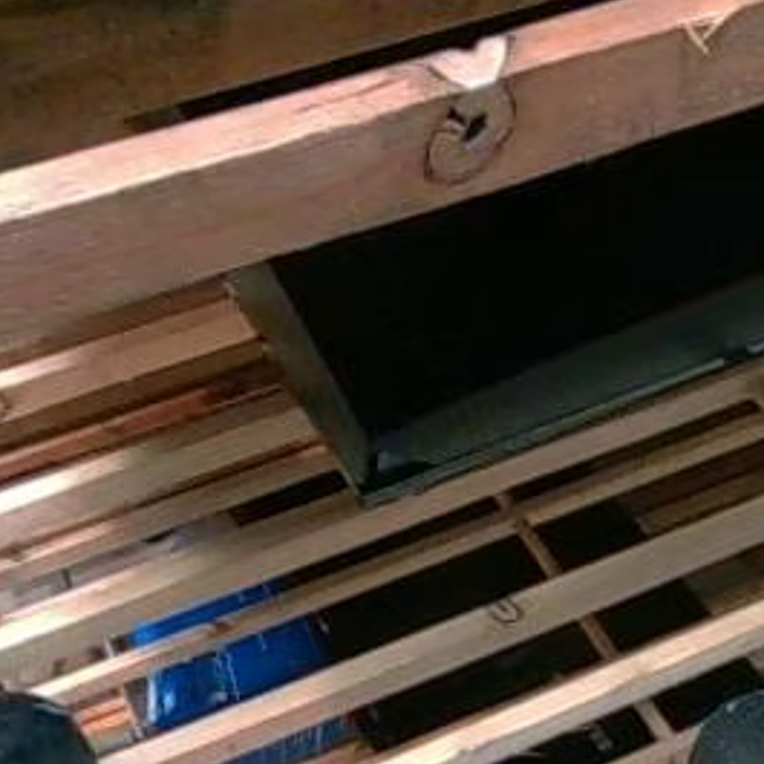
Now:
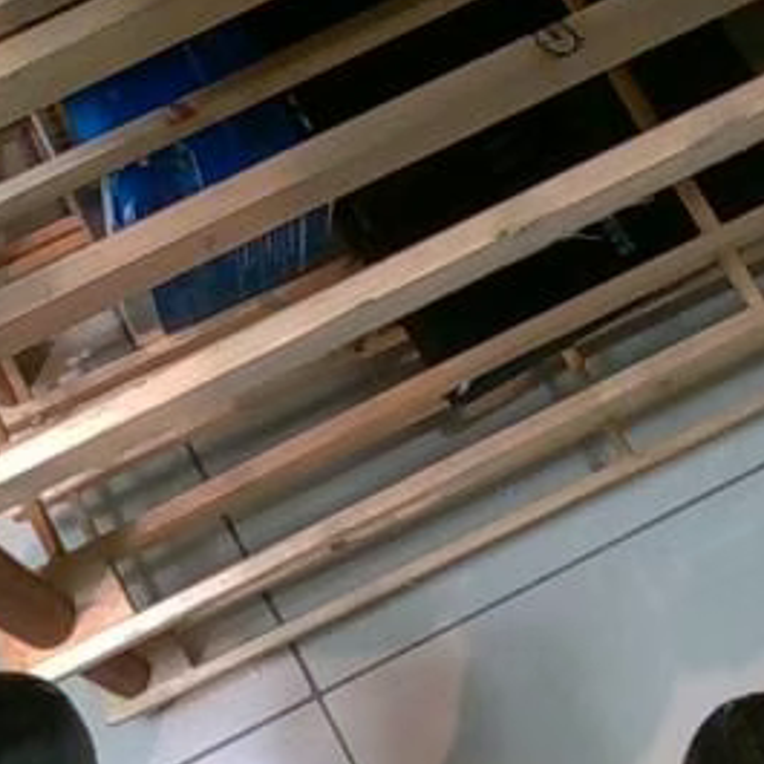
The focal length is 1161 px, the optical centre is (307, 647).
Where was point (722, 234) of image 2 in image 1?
[678, 742]
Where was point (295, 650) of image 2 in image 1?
out of view
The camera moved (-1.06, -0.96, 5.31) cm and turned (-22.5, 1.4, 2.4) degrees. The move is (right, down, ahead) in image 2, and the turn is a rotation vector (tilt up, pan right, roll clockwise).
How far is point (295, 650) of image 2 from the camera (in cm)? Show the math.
Same point in image 1: out of view, so can't triangulate
Depth ≈ 67.4 cm
